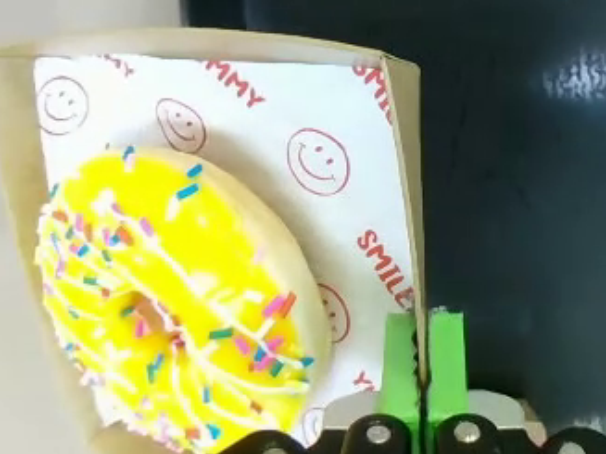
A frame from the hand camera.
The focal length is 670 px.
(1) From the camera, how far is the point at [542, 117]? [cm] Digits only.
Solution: 26.7
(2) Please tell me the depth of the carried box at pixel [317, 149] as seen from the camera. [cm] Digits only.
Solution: 15.1
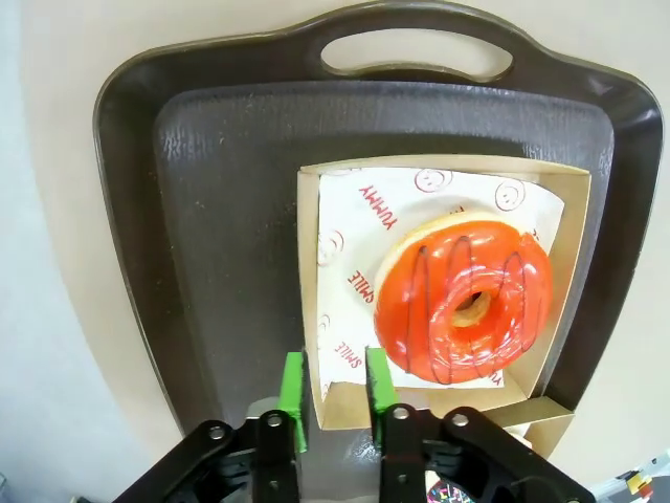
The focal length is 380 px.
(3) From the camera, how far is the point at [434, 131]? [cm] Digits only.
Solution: 16.6
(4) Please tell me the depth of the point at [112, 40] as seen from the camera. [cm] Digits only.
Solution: 14.0
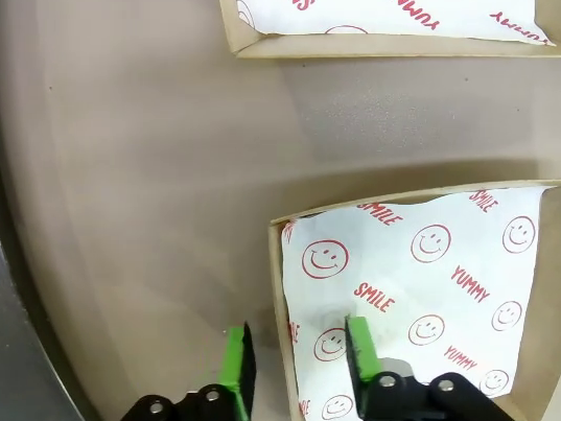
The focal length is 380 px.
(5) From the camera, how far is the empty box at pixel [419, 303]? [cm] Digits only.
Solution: 15.6
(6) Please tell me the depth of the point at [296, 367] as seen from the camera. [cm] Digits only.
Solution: 16.1
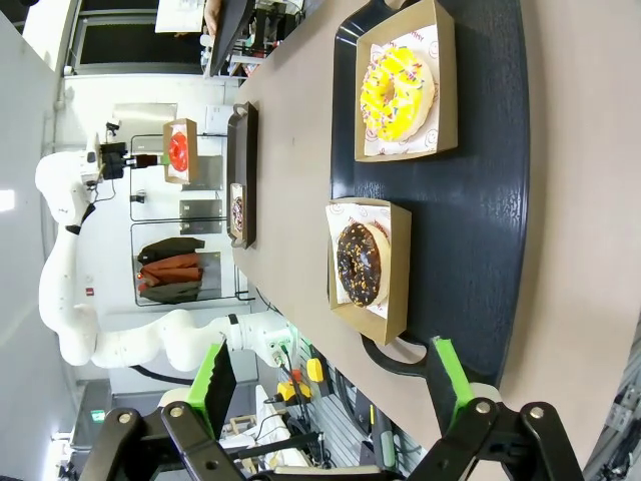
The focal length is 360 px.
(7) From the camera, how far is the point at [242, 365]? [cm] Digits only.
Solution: 473.1
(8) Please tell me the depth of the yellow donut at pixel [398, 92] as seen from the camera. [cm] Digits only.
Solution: 30.6
